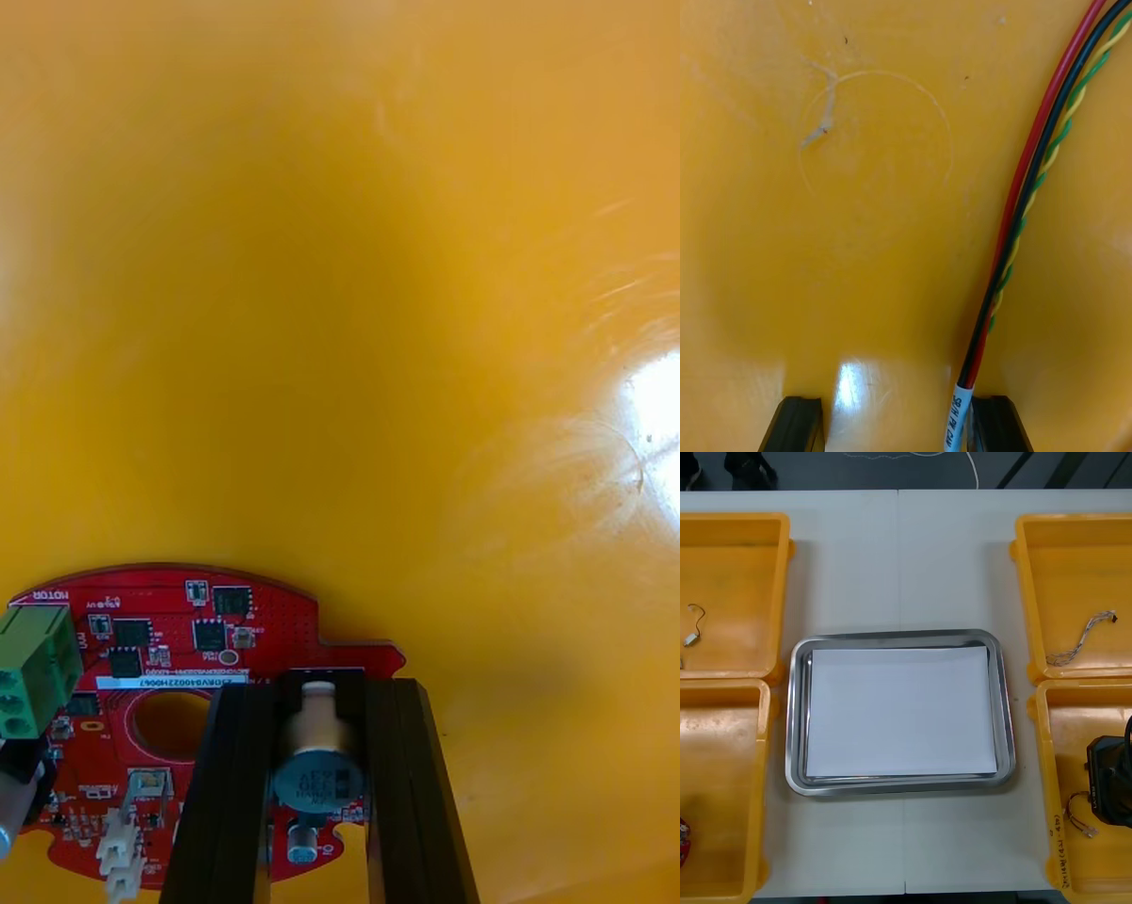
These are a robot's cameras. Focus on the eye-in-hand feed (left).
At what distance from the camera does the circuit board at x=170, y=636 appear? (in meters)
approximately 0.097m

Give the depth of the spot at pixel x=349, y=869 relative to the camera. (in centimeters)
approximately 15.3cm

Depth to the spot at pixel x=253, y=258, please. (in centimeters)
approximately 7.0cm

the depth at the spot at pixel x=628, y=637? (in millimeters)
approximately 108mm

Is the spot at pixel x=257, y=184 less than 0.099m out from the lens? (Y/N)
Y

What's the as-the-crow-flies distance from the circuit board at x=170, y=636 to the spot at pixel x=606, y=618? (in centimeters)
approximately 8.1cm

